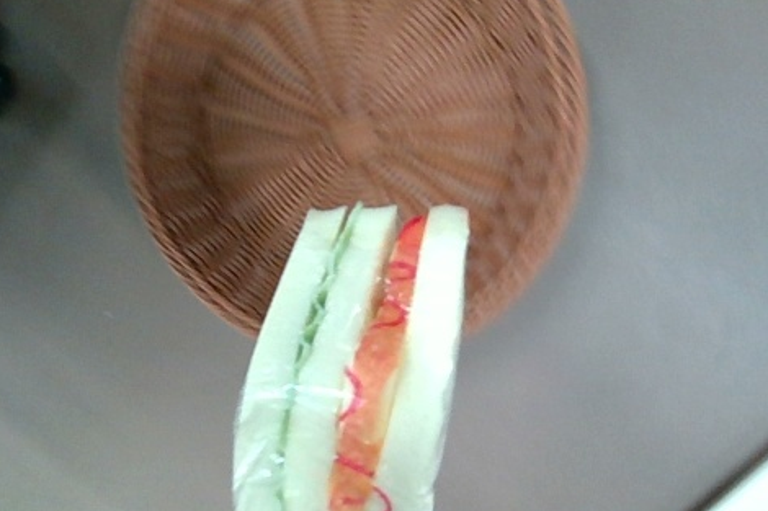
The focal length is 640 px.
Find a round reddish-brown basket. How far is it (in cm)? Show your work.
Location: (299, 80)
Opposite edges: (125, 142), (585, 142)
Apparent size = 585 - 125 = 460 px
Physical size ~ 29.2 cm
Distance = focal length * physical size / apparent size = 640 * 29.2 / 460 = 40.6 cm
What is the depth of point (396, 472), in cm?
14.7
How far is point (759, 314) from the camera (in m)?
0.44
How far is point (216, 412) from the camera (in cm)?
52.1
